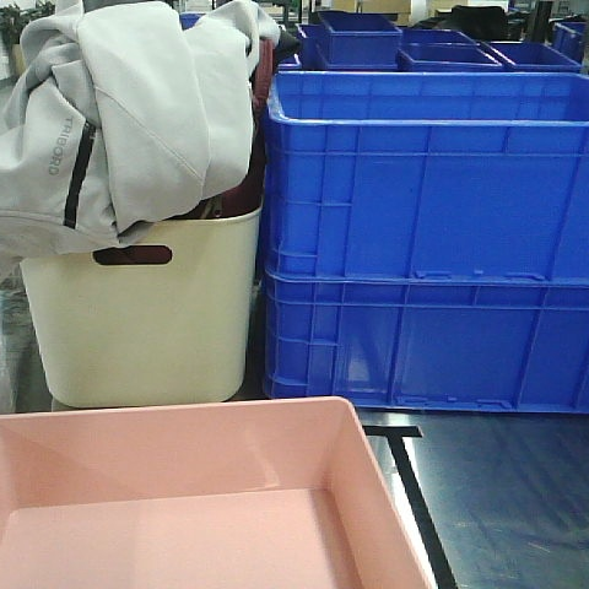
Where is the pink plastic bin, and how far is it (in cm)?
(293, 488), 57.4 cm
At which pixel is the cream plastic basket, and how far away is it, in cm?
(162, 315), 62.6 cm
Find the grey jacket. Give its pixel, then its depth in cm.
(119, 119), 45.9 cm
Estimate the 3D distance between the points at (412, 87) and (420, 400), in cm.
42.7
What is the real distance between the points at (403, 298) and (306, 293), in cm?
10.0
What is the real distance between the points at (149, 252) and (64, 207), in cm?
13.8
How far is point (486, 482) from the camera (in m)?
0.592
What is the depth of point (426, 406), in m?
0.685
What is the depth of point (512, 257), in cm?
60.5
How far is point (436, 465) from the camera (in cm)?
61.1
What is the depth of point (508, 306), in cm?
62.9
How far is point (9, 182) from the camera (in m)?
0.472
